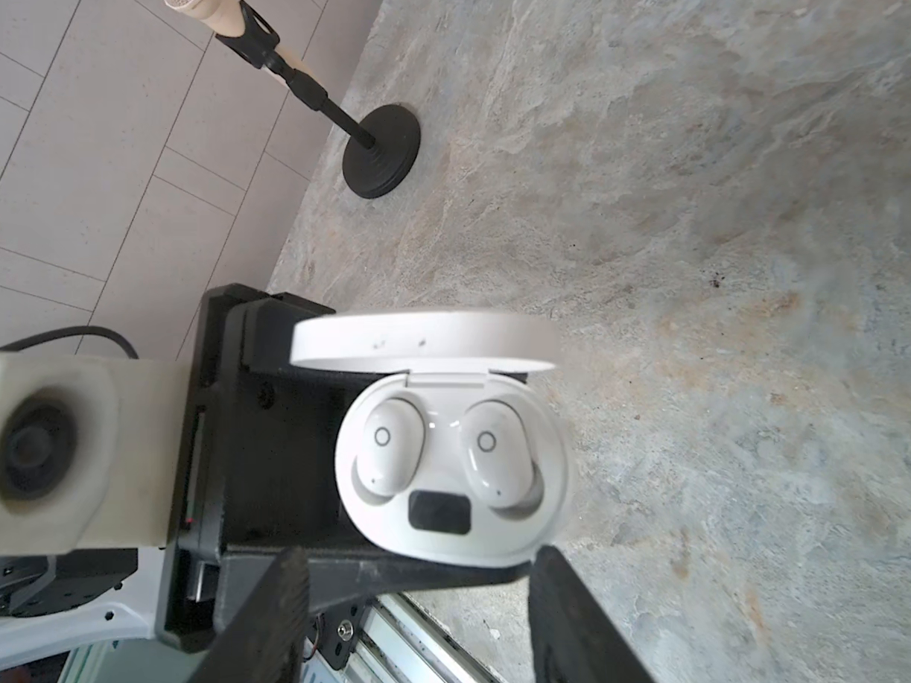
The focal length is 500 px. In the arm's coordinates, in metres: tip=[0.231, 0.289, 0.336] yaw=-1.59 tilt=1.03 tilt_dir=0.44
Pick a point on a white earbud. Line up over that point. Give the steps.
White earbud: at (392, 439)
Going straight down, the gripper lands at: (459, 564)
Error right in the picture ≈ -0.011 m
Error up in the picture ≈ 0.024 m
Picture right, in the arm's axes = (cos(yaw), sin(yaw)) = (cos(-1.59), sin(-1.59)) = (-0.019, -1.000)
Picture up, in the arm's axes = (-sin(yaw), cos(yaw)) = (1.000, -0.019)
Move = error right * picture right + error up * picture up = -0.011 * (-0.019, -1.000) + 0.024 * (1.000, -0.019) = (0.024, 0.011) m
Goal = tip + move = (0.231, 0.289) + (0.024, 0.011) = (0.255, 0.300) m
Distance to move = sqrt(0.024^2 + 0.011^2) = 0.026 m
Already lined up (within 0.02 m)? 0.026 >= 0.02, so no
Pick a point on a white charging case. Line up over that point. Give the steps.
White charging case: at (442, 353)
Going straight down, the gripper lands at: (459, 564)
Error right in the picture ≈ 0.011 m (as if seen from straight overhead; perspective puts the point's pixel left of the landing spot)
Error up in the picture ≈ 0.035 m
Picture right, in the arm's axes = (cos(yaw), sin(yaw)) = (cos(-1.59), sin(-1.59)) = (-0.019, -1.000)
Picture up, in the arm's axes = (-sin(yaw), cos(yaw)) = (1.000, -0.019)
Move = error right * picture right + error up * picture up = 0.011 * (-0.019, -1.000) + 0.035 * (1.000, -0.019) = (0.035, -0.012) m
Goal = tip + move = (0.231, 0.289) + (0.035, -0.012) = (0.266, 0.277) m
Distance to move = sqrt(0.035^2 + (-0.012)^2) = 0.037 m
Already lined up (within 0.02 m)? 0.037 >= 0.02, so no
